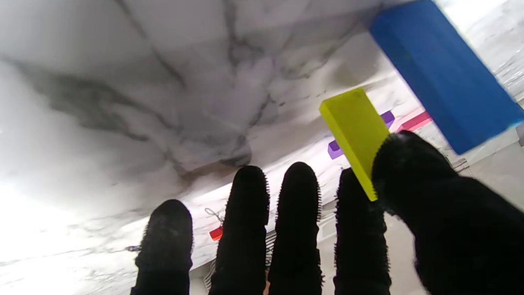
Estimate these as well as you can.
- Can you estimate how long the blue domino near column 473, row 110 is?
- 4.3 cm
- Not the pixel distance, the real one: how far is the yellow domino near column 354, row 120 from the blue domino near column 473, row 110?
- 4.6 cm
